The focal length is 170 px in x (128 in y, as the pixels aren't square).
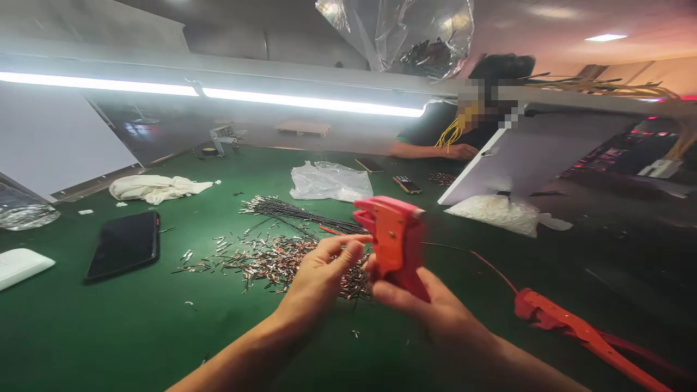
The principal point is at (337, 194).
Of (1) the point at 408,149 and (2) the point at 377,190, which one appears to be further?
(1) the point at 408,149

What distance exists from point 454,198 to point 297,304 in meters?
0.54

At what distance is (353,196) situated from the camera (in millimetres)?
495

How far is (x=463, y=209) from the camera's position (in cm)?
46.6

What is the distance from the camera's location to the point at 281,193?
0.51 metres

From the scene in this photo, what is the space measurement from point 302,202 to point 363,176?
0.902 feet

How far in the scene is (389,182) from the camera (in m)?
0.65

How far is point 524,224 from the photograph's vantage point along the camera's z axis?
16.42 inches

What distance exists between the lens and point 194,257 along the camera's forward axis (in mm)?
308

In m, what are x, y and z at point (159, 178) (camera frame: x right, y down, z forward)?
(-0.454, -0.053, 0.440)

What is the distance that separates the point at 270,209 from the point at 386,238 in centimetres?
35.8

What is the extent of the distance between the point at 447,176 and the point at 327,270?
29.38 inches

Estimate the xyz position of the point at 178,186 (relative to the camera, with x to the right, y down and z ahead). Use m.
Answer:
(-0.418, -0.027, 0.453)

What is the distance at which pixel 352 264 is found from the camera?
17.5 cm

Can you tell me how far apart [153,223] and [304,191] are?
0.32 meters

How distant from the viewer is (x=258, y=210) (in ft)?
1.40

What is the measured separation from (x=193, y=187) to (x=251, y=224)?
0.843 ft

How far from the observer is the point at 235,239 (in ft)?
1.15

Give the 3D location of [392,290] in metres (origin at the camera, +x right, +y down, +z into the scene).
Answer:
(0.045, 0.103, 0.138)
